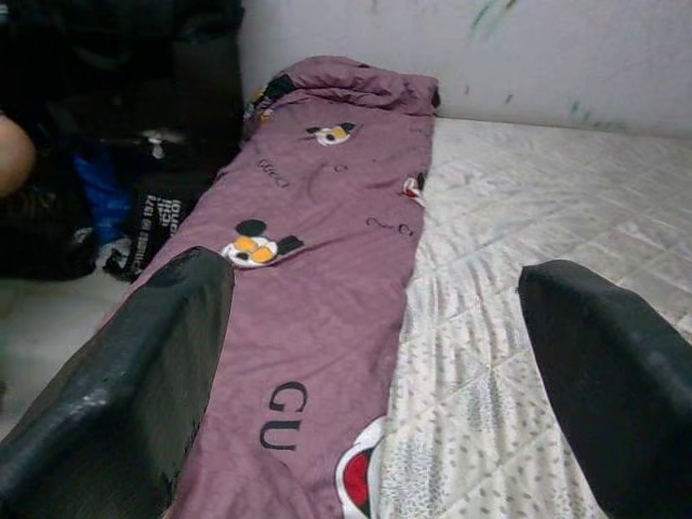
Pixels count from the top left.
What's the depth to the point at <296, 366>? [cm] 54.9
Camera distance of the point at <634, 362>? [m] 0.064
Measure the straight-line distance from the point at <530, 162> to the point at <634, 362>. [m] 1.129
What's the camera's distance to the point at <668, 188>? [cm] 99.8
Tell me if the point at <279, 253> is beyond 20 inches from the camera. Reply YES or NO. YES.
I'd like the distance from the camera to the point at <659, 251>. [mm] 802
